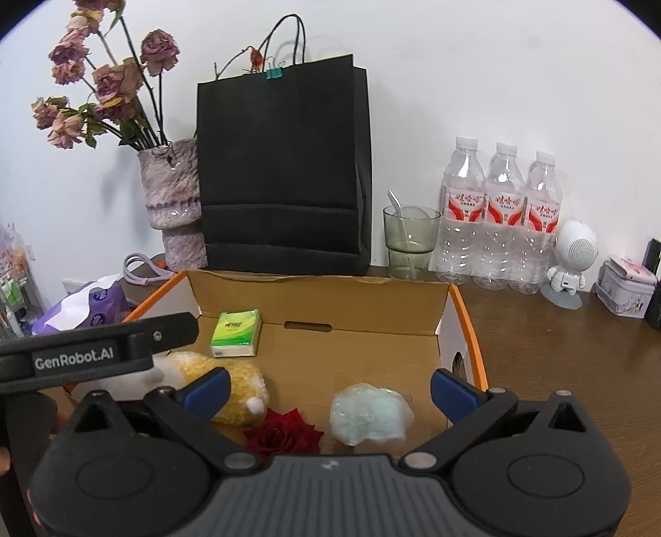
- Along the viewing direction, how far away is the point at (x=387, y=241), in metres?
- The point at (x=387, y=241) sits about 0.446 m away.
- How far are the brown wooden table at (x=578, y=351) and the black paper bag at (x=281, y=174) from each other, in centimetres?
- Close to 46.4 cm.
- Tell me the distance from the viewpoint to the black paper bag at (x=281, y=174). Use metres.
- Somewhere near 0.386 m.
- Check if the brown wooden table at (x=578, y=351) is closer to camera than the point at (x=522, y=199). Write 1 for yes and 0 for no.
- 1
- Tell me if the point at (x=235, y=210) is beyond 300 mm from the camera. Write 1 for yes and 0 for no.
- 1
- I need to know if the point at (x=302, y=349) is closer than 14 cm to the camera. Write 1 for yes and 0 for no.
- 0
